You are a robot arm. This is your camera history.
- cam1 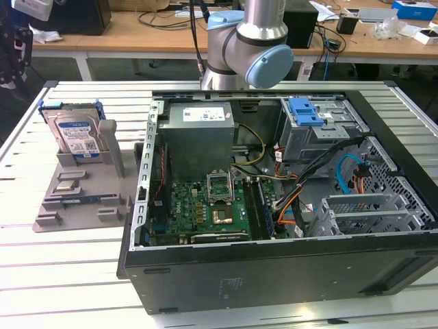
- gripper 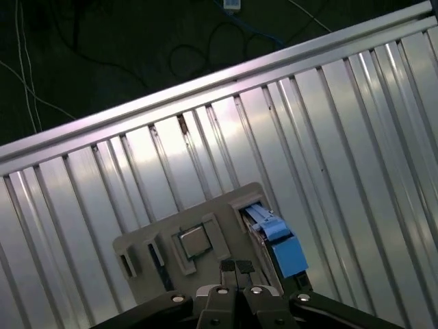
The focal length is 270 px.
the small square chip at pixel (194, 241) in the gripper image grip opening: 32 mm
